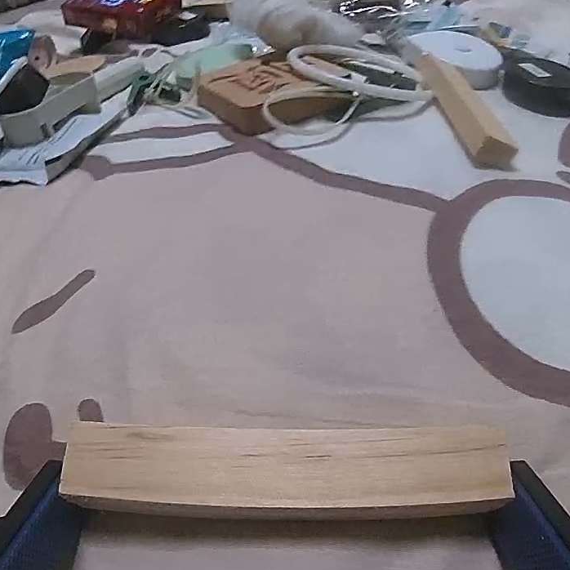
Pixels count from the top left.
Query: Estimate the wooden block seen at 222,472's real width, not how big it looks in the image.
Result: Maybe 1.9 cm.
Query: Range to the wooden block seen at 222,472?
Result: Looks like 10.0 cm.
